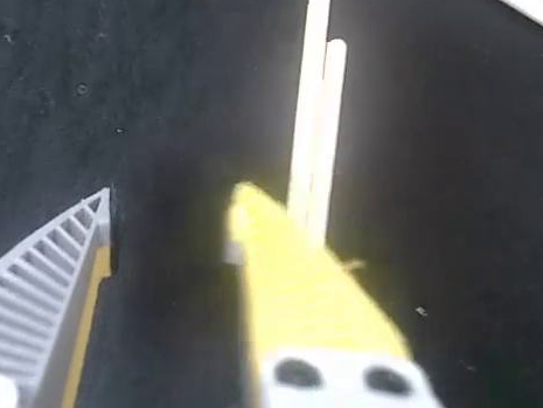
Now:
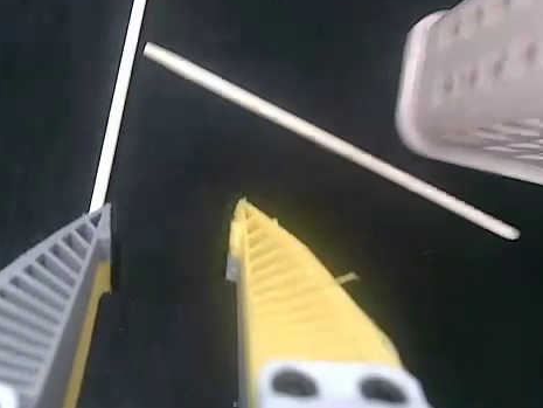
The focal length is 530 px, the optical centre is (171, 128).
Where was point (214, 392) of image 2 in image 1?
hidden
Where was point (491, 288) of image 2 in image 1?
out of view
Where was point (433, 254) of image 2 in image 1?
out of view
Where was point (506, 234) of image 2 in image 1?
out of view
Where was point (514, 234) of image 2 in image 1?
out of view
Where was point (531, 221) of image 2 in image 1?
out of view
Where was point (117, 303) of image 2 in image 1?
[172, 211]
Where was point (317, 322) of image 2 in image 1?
on the gripper
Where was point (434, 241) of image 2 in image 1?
out of view
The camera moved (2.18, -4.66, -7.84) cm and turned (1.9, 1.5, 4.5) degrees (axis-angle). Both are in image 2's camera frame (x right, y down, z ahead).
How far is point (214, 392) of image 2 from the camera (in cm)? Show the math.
Same point in image 1: hidden, so can't triangulate
Depth by eye ≈ 22.8 cm
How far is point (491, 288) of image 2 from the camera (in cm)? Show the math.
Same point in image 1: out of view, so can't triangulate
Depth by eye ≈ 24.2 cm
